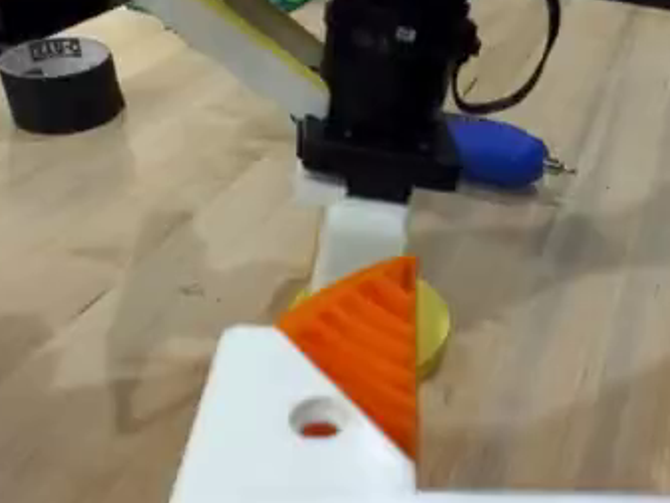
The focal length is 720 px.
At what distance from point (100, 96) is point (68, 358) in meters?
0.28

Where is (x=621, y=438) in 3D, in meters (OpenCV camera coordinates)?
(0.142, 0.093, 0.348)

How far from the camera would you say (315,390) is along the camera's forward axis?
0.461 ft

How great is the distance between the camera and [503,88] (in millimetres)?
679

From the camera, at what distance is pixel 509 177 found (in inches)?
20.19

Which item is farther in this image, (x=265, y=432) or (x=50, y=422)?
(x=50, y=422)

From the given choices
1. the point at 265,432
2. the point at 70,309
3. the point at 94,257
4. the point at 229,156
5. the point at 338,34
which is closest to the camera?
the point at 265,432

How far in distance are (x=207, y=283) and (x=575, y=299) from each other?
225 mm

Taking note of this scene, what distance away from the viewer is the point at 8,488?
338 millimetres

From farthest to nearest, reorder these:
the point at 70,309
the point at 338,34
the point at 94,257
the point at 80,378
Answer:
the point at 94,257 > the point at 70,309 > the point at 80,378 > the point at 338,34

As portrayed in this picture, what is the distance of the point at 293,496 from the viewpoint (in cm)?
11.7

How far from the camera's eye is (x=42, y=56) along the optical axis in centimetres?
62.3

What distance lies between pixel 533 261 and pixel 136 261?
0.25 metres

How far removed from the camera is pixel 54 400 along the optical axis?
37.8 centimetres

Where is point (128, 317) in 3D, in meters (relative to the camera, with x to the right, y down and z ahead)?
(-0.116, 0.037, 0.427)

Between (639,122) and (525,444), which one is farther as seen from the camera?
(639,122)

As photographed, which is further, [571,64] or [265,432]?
[571,64]

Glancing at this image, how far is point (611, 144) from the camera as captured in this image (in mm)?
588

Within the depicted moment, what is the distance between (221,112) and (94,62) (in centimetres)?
10.6

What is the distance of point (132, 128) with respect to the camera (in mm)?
610

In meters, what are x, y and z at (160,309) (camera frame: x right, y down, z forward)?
(-0.100, 0.033, 0.431)

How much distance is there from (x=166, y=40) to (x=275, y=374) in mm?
684

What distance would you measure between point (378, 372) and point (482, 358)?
253 mm
